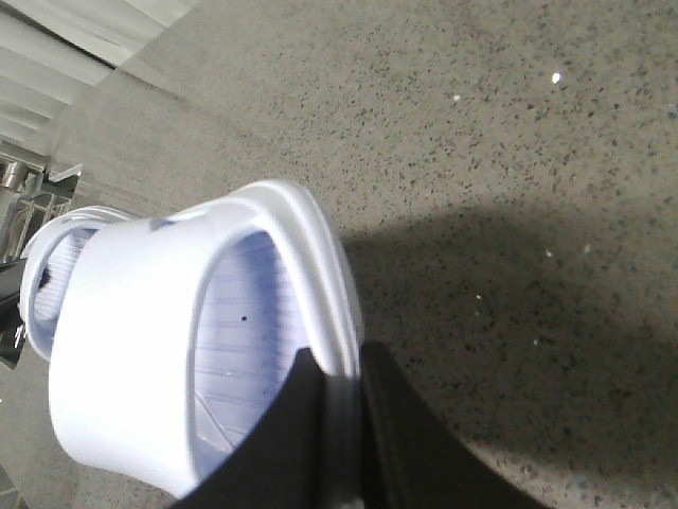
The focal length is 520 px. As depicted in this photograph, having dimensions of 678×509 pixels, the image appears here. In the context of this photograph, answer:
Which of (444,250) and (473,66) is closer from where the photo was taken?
(444,250)

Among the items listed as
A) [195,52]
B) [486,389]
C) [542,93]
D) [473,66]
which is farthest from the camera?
[195,52]

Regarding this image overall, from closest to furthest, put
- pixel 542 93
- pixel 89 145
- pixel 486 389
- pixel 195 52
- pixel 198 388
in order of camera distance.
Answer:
pixel 198 388 → pixel 486 389 → pixel 542 93 → pixel 195 52 → pixel 89 145

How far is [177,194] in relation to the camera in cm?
54.3

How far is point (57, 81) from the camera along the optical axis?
1.000 metres

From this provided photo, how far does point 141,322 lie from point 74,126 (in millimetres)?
1023

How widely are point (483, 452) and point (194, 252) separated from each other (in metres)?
0.154

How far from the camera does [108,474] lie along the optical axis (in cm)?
45.7

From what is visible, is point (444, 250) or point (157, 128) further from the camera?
point (157, 128)

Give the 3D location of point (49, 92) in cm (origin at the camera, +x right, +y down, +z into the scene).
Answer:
(-59.2, -30.4, 105.4)

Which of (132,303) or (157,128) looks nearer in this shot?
(132,303)

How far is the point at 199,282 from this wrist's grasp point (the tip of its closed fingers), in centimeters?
4.2

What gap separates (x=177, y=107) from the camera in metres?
0.626

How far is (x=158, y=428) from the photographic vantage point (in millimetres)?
124

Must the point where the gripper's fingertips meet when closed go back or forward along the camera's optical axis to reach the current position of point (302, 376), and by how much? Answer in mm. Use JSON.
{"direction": "back", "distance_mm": 19}

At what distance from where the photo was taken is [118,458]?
0.135 metres

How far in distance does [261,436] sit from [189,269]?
6.0 cm

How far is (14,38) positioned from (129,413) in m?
1.004

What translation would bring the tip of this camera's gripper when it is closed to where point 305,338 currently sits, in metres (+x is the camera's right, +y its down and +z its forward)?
(-0.012, -0.004, 0.033)

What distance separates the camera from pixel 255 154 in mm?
444

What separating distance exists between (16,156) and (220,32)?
663mm

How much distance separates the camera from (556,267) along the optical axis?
0.719ft

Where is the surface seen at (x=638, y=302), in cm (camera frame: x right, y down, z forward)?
(10.8, 2.2, 19.2)

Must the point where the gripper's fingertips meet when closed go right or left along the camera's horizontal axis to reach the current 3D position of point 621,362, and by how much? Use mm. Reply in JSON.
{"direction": "right", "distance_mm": 100}

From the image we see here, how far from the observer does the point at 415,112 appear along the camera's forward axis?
314 millimetres

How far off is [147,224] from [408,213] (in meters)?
0.168

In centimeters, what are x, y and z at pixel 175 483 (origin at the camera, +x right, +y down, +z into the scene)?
(-4.0, 5.7, 12.5)
